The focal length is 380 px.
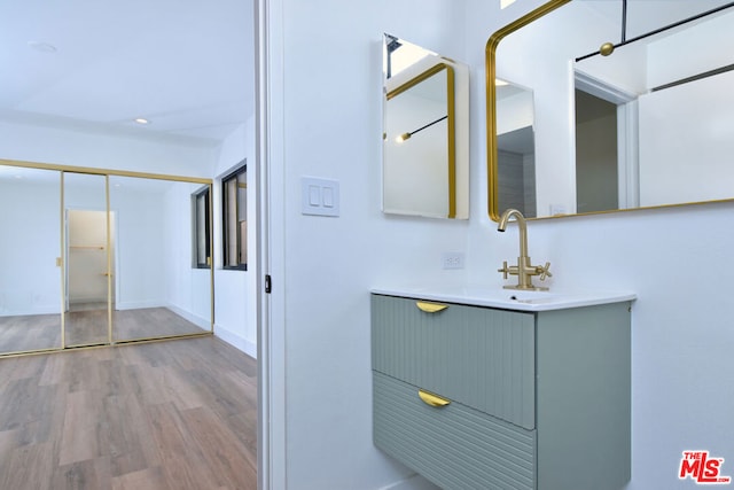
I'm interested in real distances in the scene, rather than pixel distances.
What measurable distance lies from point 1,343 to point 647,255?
5313 mm

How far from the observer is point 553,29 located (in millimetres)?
1439

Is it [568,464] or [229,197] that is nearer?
[568,464]

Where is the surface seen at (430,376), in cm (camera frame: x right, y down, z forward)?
(20, 42, 122)

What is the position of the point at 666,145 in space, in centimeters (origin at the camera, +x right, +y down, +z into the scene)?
(90, -30, 115)

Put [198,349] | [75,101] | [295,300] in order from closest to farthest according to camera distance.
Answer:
1. [295,300]
2. [75,101]
3. [198,349]

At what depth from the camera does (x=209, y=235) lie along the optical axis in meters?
4.75

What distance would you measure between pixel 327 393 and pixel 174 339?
3.81 m

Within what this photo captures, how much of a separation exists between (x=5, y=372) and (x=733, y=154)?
4810 millimetres

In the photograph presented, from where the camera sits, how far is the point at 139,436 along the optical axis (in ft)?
6.77

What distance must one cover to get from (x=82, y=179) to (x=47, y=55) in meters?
1.89

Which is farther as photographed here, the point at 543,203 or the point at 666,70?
the point at 543,203

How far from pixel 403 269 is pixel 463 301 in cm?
46

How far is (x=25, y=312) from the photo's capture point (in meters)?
4.02

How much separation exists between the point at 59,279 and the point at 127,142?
1660mm

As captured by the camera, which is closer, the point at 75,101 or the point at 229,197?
the point at 75,101

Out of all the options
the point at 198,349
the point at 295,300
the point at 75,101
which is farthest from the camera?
the point at 198,349

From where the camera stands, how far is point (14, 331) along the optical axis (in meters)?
3.96

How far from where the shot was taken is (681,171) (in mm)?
1107

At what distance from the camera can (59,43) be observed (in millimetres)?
2457

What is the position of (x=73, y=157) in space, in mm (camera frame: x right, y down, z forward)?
(-3137, -933, 4113)

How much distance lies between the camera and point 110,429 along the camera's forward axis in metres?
2.15

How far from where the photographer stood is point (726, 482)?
3.35 ft
